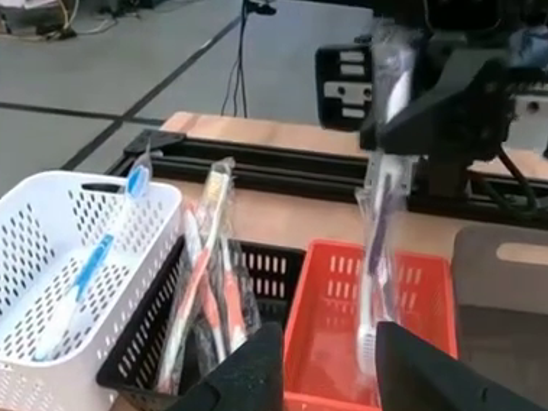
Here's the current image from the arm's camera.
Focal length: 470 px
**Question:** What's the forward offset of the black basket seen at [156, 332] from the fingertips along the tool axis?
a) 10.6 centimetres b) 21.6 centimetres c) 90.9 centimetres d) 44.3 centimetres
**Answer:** b) 21.6 centimetres

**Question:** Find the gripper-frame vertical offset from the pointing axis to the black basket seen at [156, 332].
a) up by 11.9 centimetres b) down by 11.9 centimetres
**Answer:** b) down by 11.9 centimetres

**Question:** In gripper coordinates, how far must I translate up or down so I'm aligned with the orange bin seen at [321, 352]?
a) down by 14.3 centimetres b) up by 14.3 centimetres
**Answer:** a) down by 14.3 centimetres

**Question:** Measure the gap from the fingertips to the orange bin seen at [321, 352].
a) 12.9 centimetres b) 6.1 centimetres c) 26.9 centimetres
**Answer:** c) 26.9 centimetres

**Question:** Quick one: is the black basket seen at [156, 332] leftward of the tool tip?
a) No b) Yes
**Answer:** b) Yes

